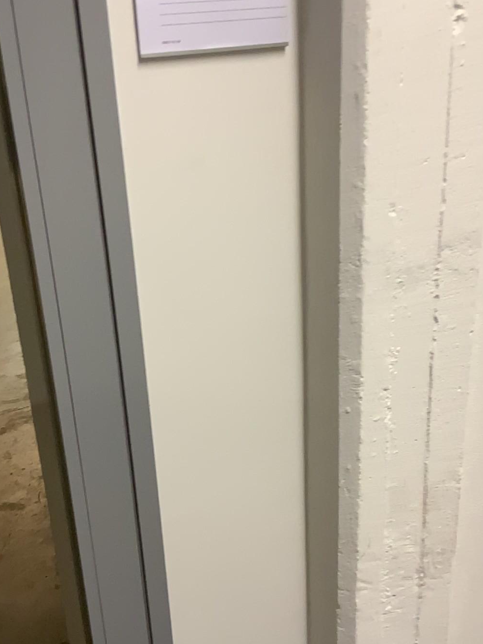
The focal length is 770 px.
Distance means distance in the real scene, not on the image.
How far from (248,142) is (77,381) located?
0.40m

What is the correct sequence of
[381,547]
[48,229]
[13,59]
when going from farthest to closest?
[381,547], [48,229], [13,59]

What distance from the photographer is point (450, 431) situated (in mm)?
1286

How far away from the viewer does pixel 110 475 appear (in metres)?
1.13

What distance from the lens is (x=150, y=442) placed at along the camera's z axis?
1.14 m

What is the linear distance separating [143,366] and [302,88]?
447 mm

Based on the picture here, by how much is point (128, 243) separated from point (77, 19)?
0.28m

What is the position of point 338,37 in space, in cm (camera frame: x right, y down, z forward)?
(12, -36, 99)

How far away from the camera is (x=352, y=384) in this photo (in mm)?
1149

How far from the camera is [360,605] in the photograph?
4.31 feet

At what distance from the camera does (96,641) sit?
1.27m

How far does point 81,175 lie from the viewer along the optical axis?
3.16ft

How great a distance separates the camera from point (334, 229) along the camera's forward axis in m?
1.10

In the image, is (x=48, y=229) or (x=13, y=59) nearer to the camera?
(x=13, y=59)

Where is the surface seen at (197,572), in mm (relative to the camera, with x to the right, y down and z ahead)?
(-74, 419, 1277)

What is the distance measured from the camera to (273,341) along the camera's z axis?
3.93ft

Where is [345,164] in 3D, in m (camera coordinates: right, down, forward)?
(0.14, -0.21, 1.03)

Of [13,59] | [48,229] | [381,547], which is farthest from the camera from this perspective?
[381,547]

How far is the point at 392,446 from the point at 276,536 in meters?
0.27

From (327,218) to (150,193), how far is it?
0.26 meters

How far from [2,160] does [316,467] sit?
684 millimetres
